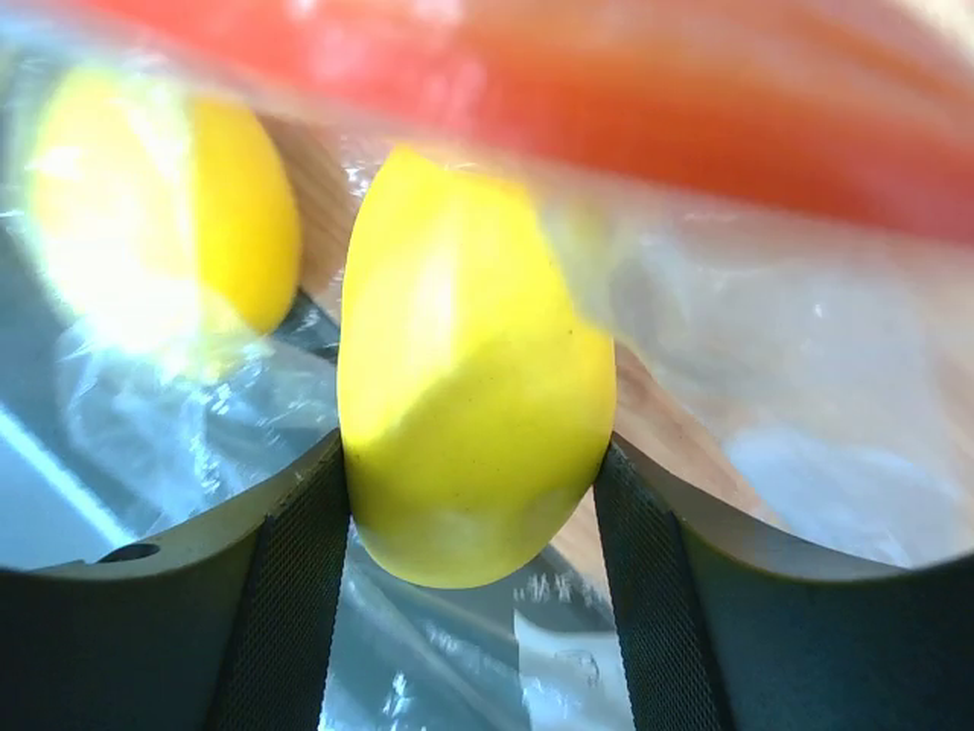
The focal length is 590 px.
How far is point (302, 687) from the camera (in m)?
0.10
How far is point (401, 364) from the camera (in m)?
0.11
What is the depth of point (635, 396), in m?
0.18
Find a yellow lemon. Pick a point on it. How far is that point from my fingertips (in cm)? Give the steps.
Where the fingertips would meet: at (476, 443), depth: about 14.9 cm
Yellow lemon: at (478, 384), depth: about 10.7 cm
Forward = object depth - fingertip depth = 10.7 - 14.9 = -4.2 cm
Right of the fingertips: about 0.1 cm
Down from the fingertips: about -1.6 cm
Total distance = sqrt(forward^2 + right^2 + down^2) = sqrt((-4.2)^2 + 0.1^2 + (-1.6)^2) = 4.5 cm
